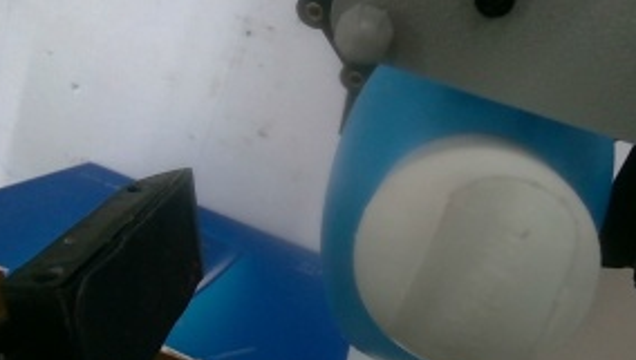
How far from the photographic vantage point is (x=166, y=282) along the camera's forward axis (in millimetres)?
90

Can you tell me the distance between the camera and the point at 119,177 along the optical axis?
16.07 inches

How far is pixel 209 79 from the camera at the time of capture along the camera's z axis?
381 mm

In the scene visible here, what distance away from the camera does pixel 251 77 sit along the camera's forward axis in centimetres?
37.4

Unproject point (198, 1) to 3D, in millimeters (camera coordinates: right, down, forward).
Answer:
(-89, -134, 366)

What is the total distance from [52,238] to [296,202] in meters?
0.166

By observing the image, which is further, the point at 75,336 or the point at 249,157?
the point at 249,157

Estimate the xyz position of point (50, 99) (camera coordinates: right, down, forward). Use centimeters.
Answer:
(-21.4, -6.6, 41.0)

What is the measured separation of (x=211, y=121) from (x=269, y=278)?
0.133m

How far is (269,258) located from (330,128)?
0.350ft

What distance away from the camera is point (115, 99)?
400 mm

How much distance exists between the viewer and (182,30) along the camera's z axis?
1.228 feet

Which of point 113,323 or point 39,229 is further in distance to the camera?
point 39,229

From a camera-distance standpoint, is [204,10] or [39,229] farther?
[204,10]

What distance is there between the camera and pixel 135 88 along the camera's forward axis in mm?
394

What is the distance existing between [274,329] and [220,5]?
9.20 inches

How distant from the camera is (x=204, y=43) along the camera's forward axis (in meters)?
0.374

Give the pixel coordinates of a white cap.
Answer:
(475,260)
